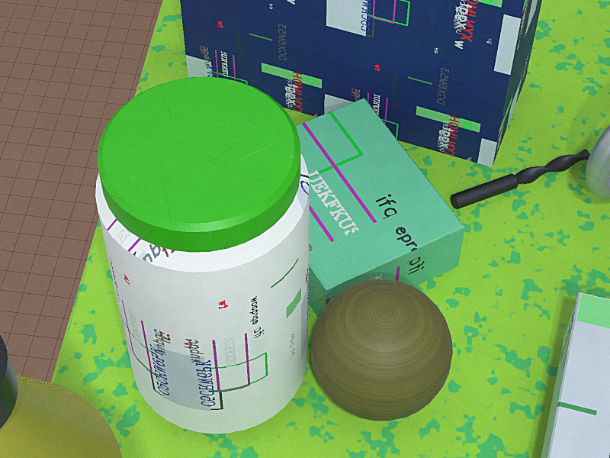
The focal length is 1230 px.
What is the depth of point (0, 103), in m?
1.662
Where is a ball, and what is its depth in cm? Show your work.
Location: (381, 349)
Endpoints: (331, 300), (431, 400)
Size in pixels = √((431 - 331)² + (400 - 300)²) = 141 px
Real size ≈ 5.5 cm
Depth = focal length × real size / size in pixels = 1230 × 5.5 / 141 = 48.0 cm
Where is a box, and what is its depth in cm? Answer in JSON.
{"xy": [370, 208], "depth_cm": 53.4}
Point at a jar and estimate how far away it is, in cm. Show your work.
Location: (208, 249)
Endpoints: (107, 255), (308, 255)
Size in pixels = 308 - 107 = 201 px
Real size ≈ 7.1 cm
Depth = focal length × real size / size in pixels = 1230 × 7.1 / 201 = 43.4 cm
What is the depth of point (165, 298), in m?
0.421
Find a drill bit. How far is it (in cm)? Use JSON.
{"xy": [514, 180], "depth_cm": 57.4}
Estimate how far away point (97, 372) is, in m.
0.520
